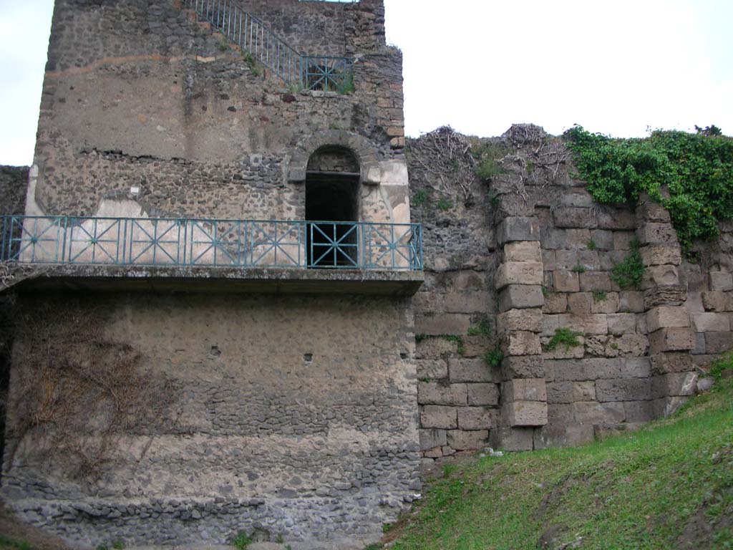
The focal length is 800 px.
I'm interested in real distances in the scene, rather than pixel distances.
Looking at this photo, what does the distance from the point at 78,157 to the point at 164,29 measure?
2386mm

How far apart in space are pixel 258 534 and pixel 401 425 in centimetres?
240

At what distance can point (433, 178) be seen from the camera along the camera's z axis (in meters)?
13.3

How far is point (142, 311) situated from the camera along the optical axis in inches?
435

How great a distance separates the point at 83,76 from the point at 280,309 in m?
4.49

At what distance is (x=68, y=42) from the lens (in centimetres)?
1188

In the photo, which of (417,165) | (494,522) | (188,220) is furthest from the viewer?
(417,165)

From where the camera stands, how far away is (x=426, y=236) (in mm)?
12891

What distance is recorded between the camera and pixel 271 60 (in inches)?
539

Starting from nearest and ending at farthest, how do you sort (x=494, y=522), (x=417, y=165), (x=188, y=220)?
(x=494, y=522), (x=188, y=220), (x=417, y=165)

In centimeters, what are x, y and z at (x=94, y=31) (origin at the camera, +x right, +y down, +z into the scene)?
(-406, -363, 1198)

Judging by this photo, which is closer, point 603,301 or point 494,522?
point 494,522

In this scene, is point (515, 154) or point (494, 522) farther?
point (515, 154)

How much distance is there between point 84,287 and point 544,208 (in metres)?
7.25

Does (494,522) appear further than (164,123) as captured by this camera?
No

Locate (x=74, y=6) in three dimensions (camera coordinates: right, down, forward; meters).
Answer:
(-4.38, -4.01, 12.05)

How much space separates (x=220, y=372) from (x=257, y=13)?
775 cm

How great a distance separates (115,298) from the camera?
11039mm

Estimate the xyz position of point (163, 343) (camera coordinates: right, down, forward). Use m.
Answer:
(-2.77, 0.93, 10.98)

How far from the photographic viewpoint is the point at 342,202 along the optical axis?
13.9 meters

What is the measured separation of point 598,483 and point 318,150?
20.5 ft

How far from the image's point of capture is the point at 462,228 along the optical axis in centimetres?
1308

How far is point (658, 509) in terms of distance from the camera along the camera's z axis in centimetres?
734
